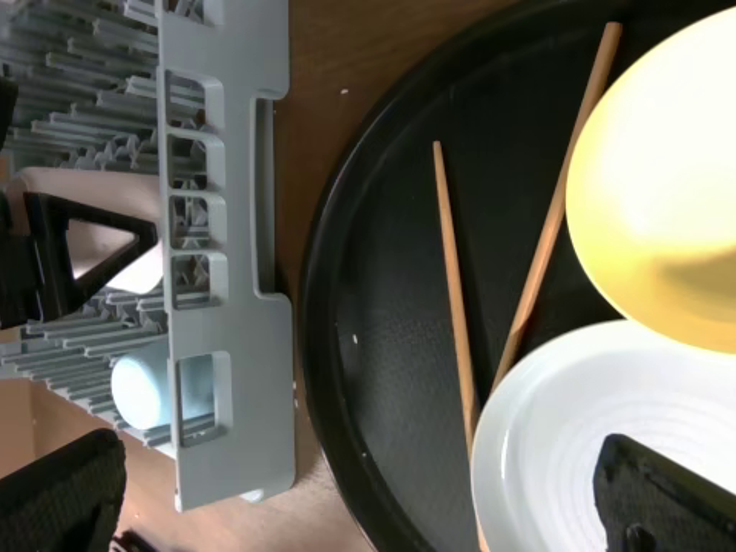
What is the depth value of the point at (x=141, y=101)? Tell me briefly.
Close to 454 mm.
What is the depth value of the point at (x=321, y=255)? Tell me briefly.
Close to 355 mm.
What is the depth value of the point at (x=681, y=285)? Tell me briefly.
Close to 214 mm.
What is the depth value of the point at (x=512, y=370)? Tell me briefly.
Close to 258 mm.
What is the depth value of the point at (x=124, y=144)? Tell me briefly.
Close to 534 mm.
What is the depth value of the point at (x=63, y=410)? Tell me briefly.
Close to 742 mm.
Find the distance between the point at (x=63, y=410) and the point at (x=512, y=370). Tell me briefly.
The distance is about 740 mm.
